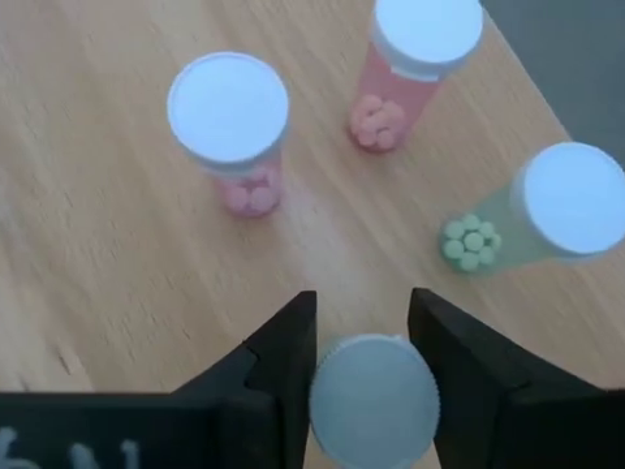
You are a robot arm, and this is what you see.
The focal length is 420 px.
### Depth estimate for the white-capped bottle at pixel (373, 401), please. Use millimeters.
The camera is 81 millimeters from the white-capped bottle at pixel (373, 401).

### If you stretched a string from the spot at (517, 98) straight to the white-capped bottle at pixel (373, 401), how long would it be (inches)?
Roughly 5.4 inches in a straight line.

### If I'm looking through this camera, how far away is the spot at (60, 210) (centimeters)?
The depth is 14.7 centimeters.

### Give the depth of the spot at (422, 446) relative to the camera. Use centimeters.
Maybe 8.0 centimeters.

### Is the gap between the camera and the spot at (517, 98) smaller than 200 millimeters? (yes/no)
yes

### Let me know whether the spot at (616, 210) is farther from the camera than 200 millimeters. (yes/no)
no

